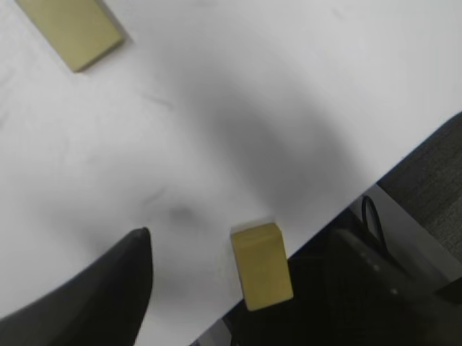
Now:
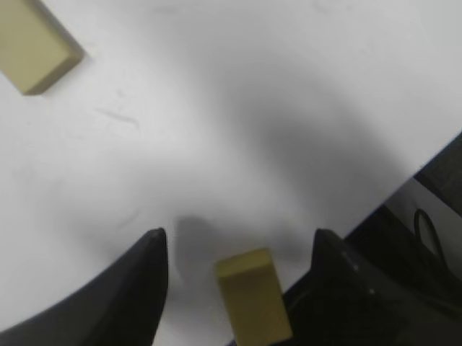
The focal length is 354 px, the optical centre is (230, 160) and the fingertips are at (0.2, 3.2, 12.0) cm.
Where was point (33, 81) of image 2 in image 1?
[85, 60]
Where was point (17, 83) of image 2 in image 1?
[68, 60]
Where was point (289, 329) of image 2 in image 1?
[291, 290]
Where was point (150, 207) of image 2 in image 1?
[176, 184]
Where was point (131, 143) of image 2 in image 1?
[164, 124]
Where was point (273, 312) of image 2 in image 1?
[279, 276]
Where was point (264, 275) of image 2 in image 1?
[274, 245]
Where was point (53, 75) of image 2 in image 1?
[101, 55]
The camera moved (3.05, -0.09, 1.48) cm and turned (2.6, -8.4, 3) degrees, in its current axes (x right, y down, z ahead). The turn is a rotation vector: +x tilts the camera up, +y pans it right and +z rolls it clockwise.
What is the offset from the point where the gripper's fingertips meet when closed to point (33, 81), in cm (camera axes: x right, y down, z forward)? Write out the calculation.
Match in image 1: (85, 60)
Lens distortion: small
Without the rotation = (85, 60) rotated by (-2.6, 8.4, -3) degrees = (140, 87)
Disparity in x = 140 - 33 = 107 px
Pixels from centre = 140 - 230 = -90 px
Depth = (focal length * move right - pixels from centre * move ahead) / disparity = (354 * 3.05 - (-90) * 1.48) / 107 = (1079.7 - (-133.2)) / 107 = 1212.9 / 107 = 11.3 cm
Right of the camera = (x - centre x) * depth / focal length = (33 - 230) * 11.3 / 354 = -6.3 cm
Down from the camera = (y - centre y) * depth / focal length = (81 - 160) * 11.3 / 354 = -2.5 cm
From the fingertips = (right, down, depth) - fingertips = (-6.3, -2.5, 11.3) - (0.2, 3.2, 12.0) = (-6.5, -5.7, -0.7) cm
Between the fingers? no
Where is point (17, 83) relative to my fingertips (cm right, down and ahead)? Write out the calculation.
Match in image 1: (68, 60)
Lens distortion: small
Without the rotation = (68, 60) rotated by (-2.6, 8.4, -3) degrees = (124, 89)
Disparity in x = 124 - 17 = 107 px
Pixels from centre = 124 - 230 = -106 px
Depth = (focal length * move right - pixels from centre * move ahead) / disparity = (354 * 3.05 - (-106) * 1.48) / 107 = (1079.7 - (-156.88)) / 107 = 1236.58 / 107 = 11.6 cm
Right of the camera = (x - centre x) * depth / focal length = (17 - 230) * 11.6 / 354 = -7.0 cm
Down from the camera = (y - centre y) * depth / focal length = (83 - 160) * 11.6 / 354 = -2.5 cm
From the fingertips = (right, down, depth) - fingertips = (-7.0, -2.5, 11.6) - (0.2, 3.2, 12.0) = (-7.2, -5.7, -0.4) cm
Between the fingers? no
